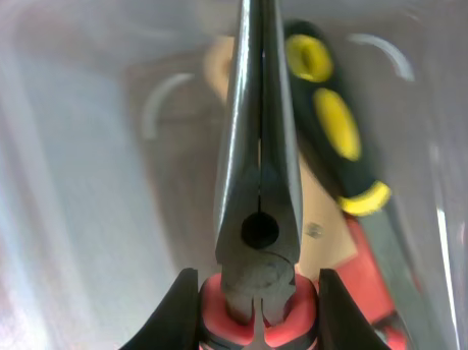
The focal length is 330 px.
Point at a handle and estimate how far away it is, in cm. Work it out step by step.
Location: (335, 151)
Opposite edges: (287, 26), (364, 215)
Apparent span = √((364 - 287)² + (215 - 26)²) = 204 px
Real span ≈ 10.6 cm
Distance from the camera = focal length · real span / apparent span = 330 · 10.6 / 204 = 17.1 cm
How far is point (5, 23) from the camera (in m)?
0.160
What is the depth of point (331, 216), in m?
0.178
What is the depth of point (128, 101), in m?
0.172
